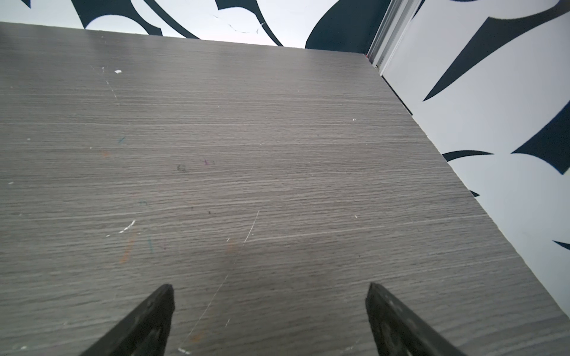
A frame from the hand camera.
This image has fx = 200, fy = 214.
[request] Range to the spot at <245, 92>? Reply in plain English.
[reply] Seen from the camera, the spot at <245, 92> lies at a depth of 26.9 cm.
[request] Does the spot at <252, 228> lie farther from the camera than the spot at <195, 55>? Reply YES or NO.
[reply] NO
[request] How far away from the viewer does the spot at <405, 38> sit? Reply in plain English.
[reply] Looking through the camera, the spot at <405, 38> is about 36.8 cm away.
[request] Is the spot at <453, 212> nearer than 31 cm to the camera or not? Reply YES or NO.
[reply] YES
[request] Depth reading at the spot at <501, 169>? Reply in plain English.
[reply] From where the picture was taken, the spot at <501, 169> is about 24.5 cm away.
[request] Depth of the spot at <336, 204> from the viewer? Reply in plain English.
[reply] From where the picture was taken, the spot at <336, 204> is about 18.7 cm away.
